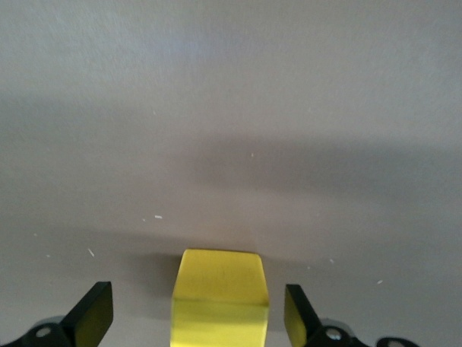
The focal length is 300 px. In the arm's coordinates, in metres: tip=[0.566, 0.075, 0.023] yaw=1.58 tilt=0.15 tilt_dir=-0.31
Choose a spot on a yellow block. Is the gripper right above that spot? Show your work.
Yellow block: at (220, 307)
Going straight down, the gripper lands at: (201, 291)
Gap right in the picture ≈ 0.011 m
Gap up in the picture ≈ 0.005 m (measured parallel to the ground, though from here the point appears below the landing spot)
Picture right, in the arm's axes = (cos(yaw), sin(yaw)) = (cos(1.58), sin(1.58)) = (-0.009, 1.000)
Picture up, in the arm's axes = (-sin(yaw), cos(yaw)) = (-1.000, -0.009)
Move = gap right × picture right + gap up × picture up = 0.011 × (-0.009, 1.000) + 0.005 × (-1.000, -0.009) = (-0.005, 0.011) m
Goal = tip + move = (0.566, 0.075) + (-0.005, 0.011) = (0.561, 0.086) m
Distance to move = √((-0.005)² + 0.011²) = 0.012 m
Lined up (within 0.02 m)? 0.012 < 0.02, so yes
